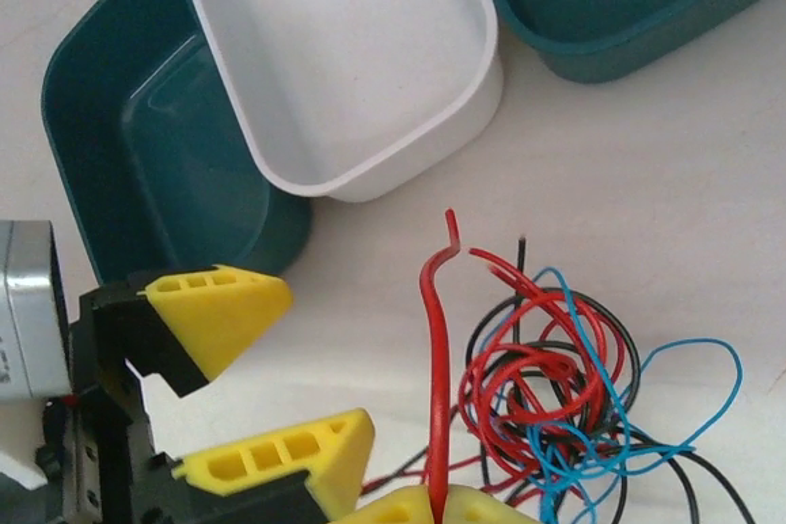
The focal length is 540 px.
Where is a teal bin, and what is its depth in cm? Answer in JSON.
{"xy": [619, 44], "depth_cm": 25.2}
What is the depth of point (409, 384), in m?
0.355
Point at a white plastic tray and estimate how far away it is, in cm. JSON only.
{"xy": [354, 94], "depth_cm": 37.4}
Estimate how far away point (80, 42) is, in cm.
40.3
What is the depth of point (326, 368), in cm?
38.0
